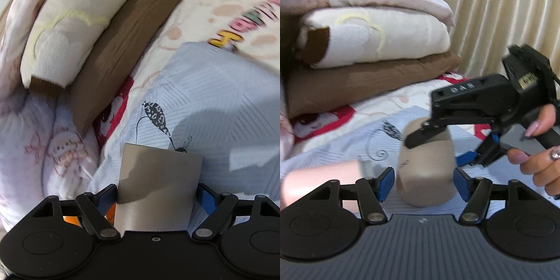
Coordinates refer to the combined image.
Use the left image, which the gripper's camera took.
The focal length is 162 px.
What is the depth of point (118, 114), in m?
0.324
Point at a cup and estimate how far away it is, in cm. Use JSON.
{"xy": [158, 188], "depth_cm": 10.7}
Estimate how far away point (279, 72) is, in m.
0.121
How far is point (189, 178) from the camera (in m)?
0.112
